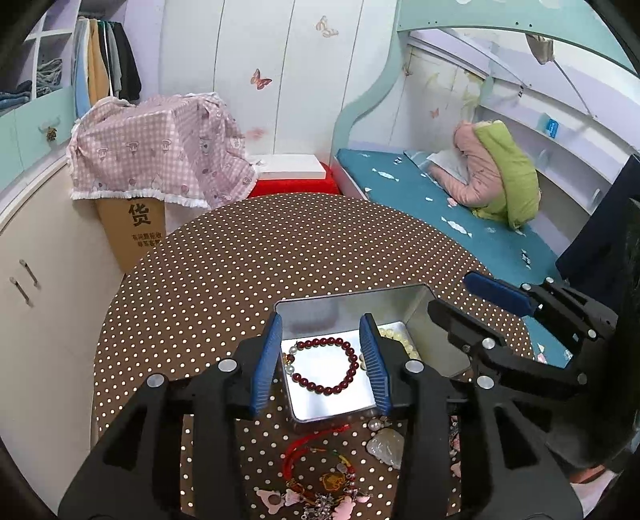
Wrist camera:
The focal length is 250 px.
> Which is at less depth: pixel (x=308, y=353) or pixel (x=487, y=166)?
It looks like pixel (x=308, y=353) is nearer.
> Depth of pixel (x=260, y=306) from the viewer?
Approximately 25.7 centimetres.
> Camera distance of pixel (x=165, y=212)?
The camera is 76.9 centimetres from pixel (x=165, y=212).
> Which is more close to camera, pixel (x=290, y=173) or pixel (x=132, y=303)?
It looks like pixel (x=132, y=303) is nearer.
